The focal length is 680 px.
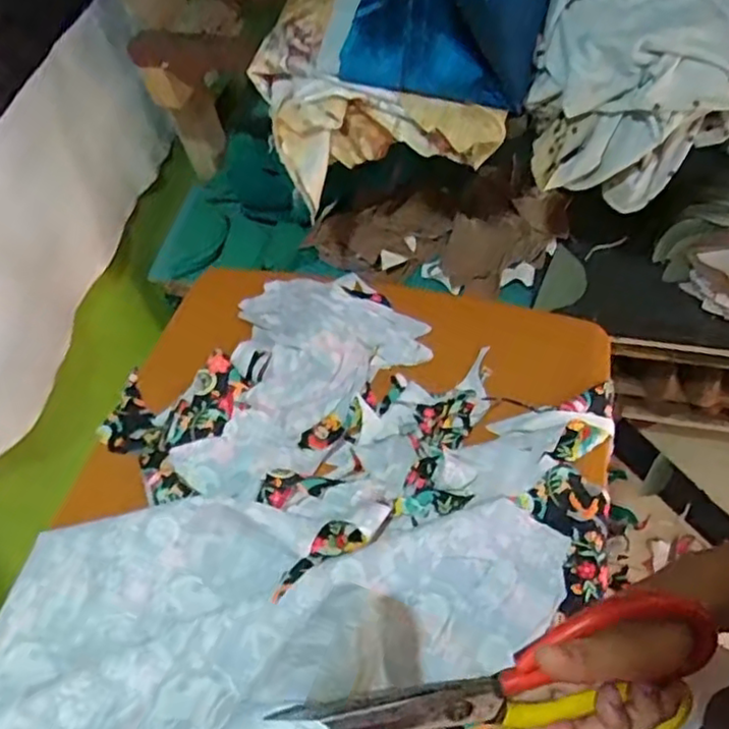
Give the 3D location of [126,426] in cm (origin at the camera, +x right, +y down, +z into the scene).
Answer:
(-23.2, 6.1, 69.0)

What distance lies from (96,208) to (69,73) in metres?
0.160

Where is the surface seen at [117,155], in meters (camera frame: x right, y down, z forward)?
(-0.320, -0.273, 0.928)

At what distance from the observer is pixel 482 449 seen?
61.0cm

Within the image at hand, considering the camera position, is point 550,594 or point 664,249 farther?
point 664,249

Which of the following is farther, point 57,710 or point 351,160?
point 351,160

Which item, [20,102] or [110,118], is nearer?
[20,102]

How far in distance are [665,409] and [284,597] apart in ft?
2.653

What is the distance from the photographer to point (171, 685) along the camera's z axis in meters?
0.537

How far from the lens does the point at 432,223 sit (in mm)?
898

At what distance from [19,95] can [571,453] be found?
2.255 feet

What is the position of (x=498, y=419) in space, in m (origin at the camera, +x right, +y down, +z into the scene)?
(0.130, 0.054, 0.640)

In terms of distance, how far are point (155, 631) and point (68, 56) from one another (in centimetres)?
65.2

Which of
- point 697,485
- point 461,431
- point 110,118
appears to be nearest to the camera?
point 461,431

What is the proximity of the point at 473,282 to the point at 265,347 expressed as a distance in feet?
0.978

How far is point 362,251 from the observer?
2.878 ft

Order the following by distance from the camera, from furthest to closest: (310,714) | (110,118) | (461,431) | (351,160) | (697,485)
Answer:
1. (697,485)
2. (110,118)
3. (351,160)
4. (461,431)
5. (310,714)

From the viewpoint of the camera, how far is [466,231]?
88.8cm

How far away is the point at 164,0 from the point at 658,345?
0.709 meters

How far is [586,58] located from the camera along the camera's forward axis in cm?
58.8

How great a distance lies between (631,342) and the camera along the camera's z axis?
79.3 centimetres

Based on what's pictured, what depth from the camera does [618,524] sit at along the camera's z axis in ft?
4.045

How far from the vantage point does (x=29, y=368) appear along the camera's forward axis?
83.0 cm
